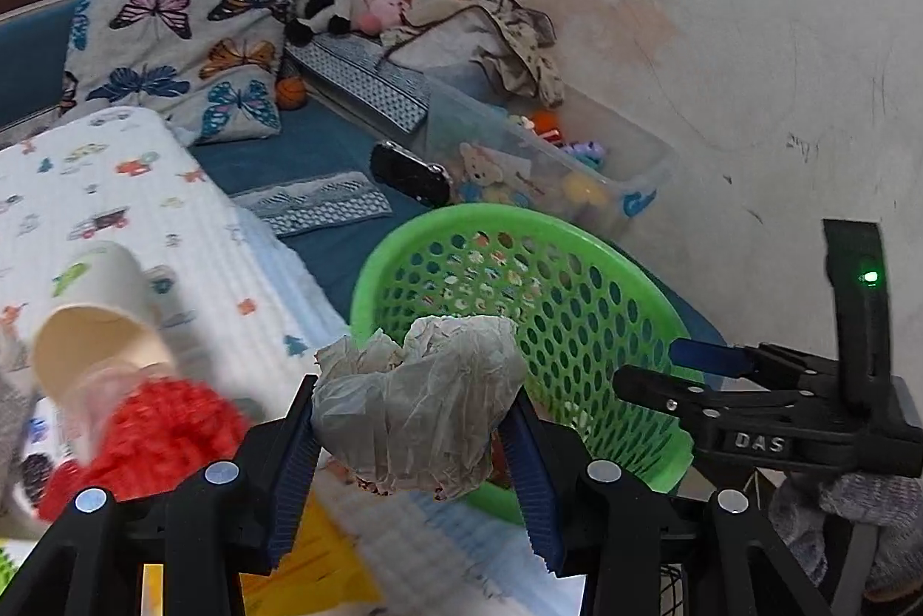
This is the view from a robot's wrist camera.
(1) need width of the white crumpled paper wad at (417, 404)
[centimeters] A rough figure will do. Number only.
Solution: 5
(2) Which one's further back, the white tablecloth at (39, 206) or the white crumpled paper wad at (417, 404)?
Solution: white tablecloth
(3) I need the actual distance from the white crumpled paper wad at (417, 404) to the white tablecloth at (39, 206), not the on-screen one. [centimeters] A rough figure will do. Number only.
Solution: 40
